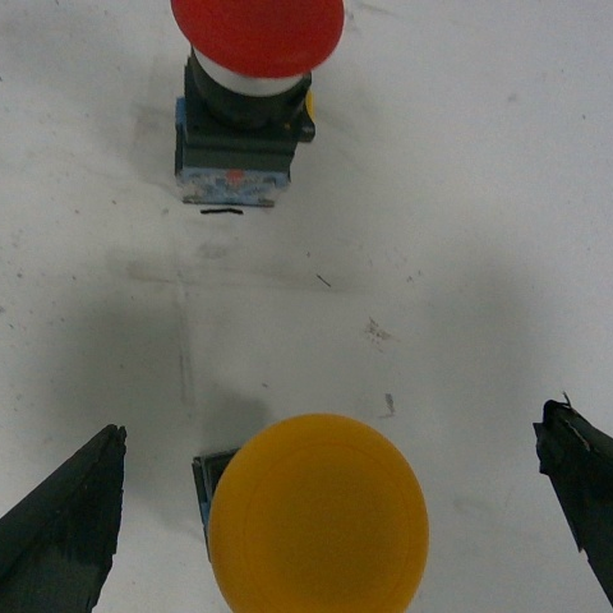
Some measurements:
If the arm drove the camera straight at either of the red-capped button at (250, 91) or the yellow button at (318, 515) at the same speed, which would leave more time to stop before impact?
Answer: The red-capped button.
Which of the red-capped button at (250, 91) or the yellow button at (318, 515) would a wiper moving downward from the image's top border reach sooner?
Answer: The red-capped button.
